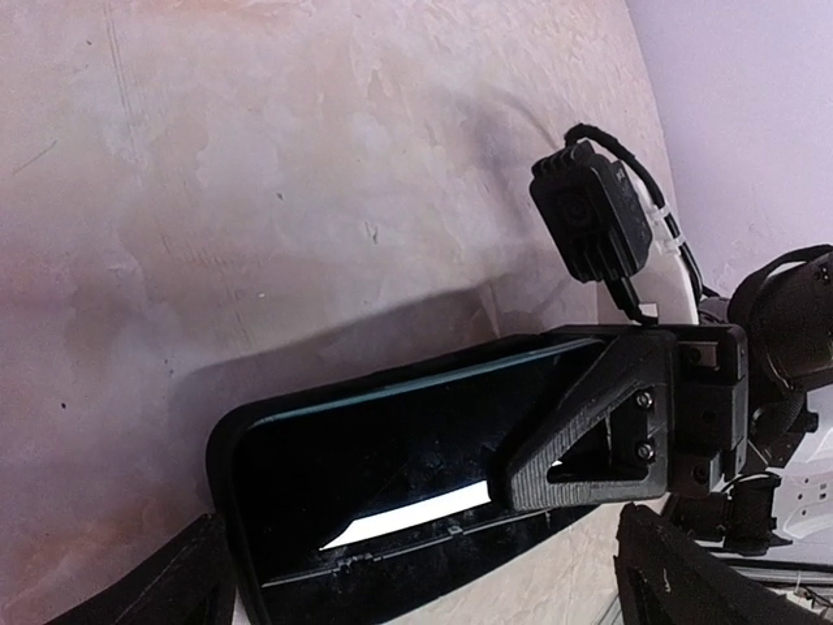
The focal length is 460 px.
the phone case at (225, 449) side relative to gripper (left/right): left
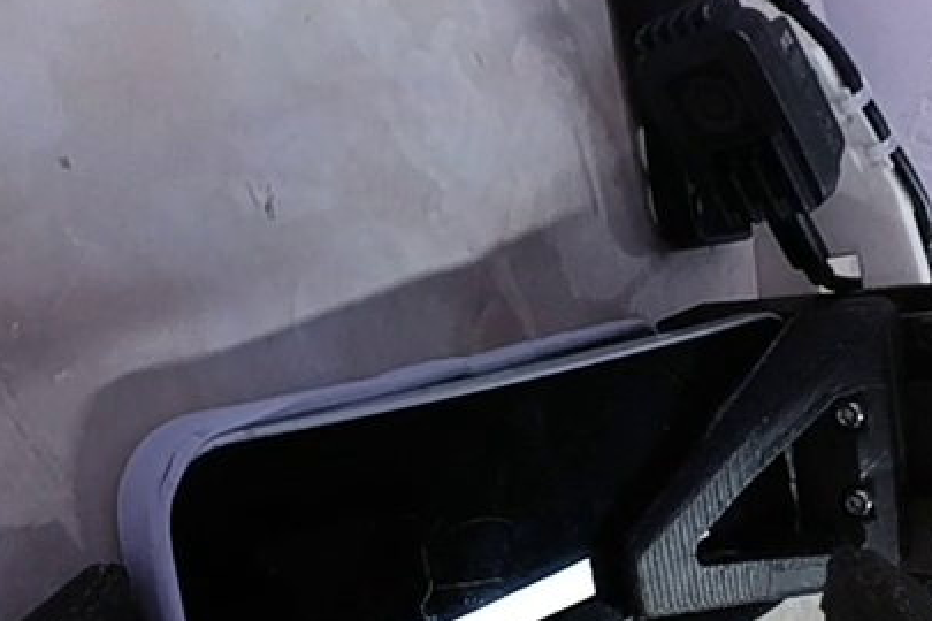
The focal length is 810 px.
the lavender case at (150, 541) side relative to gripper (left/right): left
